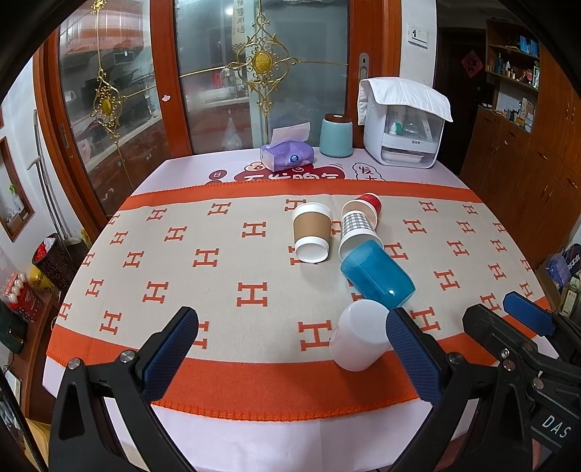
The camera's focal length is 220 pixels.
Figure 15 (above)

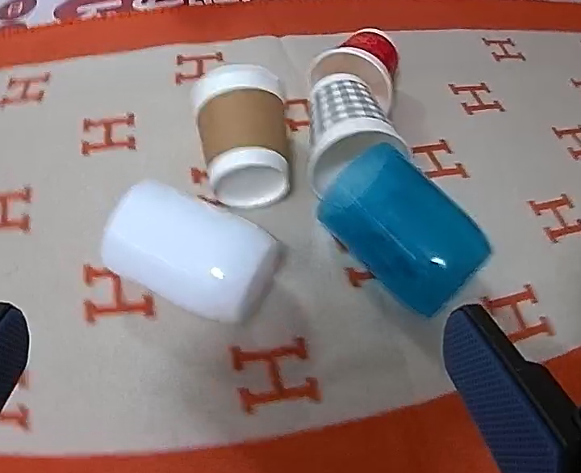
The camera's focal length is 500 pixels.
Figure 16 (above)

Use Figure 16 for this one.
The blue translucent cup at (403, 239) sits 0.30 m from the camera.
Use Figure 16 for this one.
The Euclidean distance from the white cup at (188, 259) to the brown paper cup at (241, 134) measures 0.10 m.
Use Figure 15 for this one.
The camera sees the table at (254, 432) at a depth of 0.19 m.
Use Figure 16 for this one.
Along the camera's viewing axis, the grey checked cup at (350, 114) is 0.33 m out.
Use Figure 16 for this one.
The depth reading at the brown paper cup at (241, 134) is 0.33 m.
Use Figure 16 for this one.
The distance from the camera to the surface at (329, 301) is 0.32 m.
